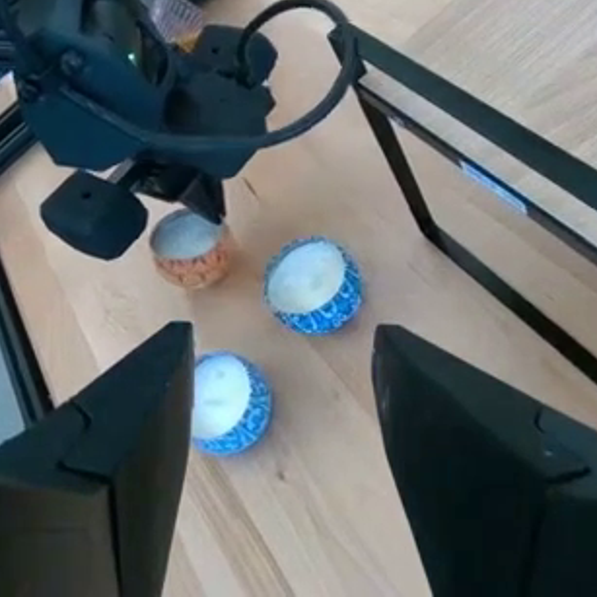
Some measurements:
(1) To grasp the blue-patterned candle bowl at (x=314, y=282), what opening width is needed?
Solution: 6.3 centimetres
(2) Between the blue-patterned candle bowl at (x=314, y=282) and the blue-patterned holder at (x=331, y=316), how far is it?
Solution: 2.6 centimetres
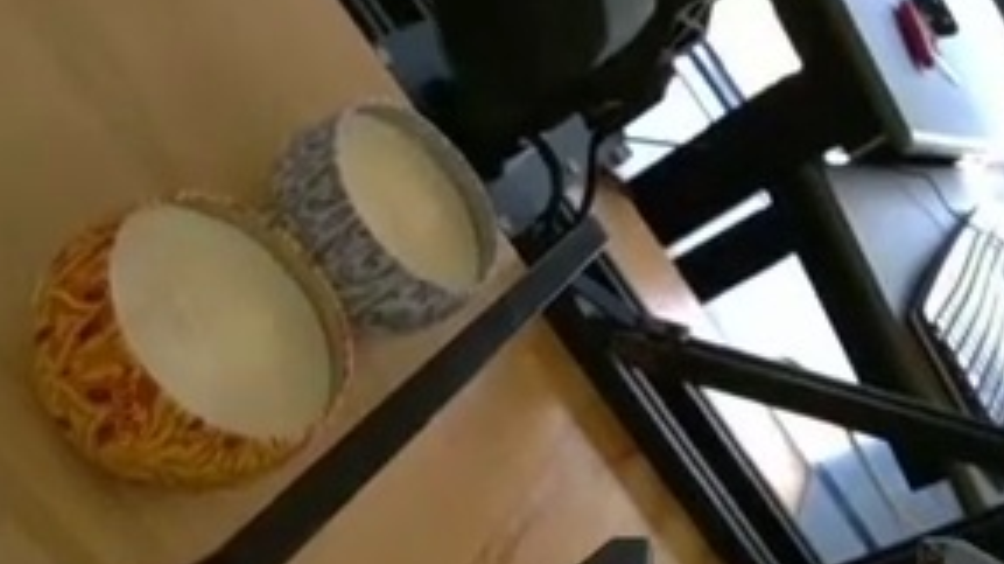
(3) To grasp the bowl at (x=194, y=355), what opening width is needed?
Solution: 5.8 centimetres
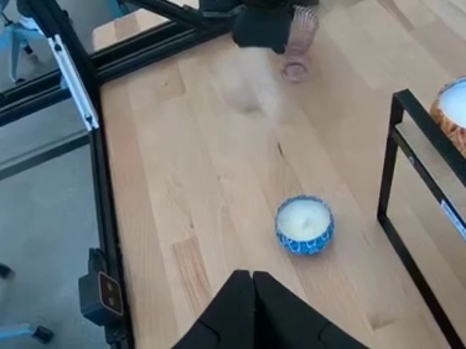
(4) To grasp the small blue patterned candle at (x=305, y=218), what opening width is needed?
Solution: 6.0 centimetres
